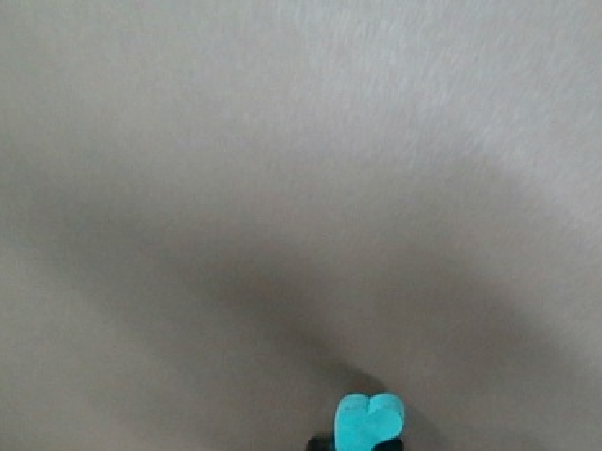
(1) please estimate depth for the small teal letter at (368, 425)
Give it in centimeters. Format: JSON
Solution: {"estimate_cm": 14.8}
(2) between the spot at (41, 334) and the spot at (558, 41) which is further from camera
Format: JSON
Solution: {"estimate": "spot at (41, 334)"}
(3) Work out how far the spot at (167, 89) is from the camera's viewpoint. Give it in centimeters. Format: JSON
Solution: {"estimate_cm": 15.8}
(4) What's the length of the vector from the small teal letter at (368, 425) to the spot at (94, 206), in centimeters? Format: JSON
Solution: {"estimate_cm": 8.6}
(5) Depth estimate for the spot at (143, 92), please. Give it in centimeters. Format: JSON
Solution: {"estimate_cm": 15.9}
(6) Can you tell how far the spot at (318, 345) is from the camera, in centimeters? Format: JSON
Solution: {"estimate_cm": 16.0}
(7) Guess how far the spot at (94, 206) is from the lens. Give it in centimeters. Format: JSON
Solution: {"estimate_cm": 16.4}
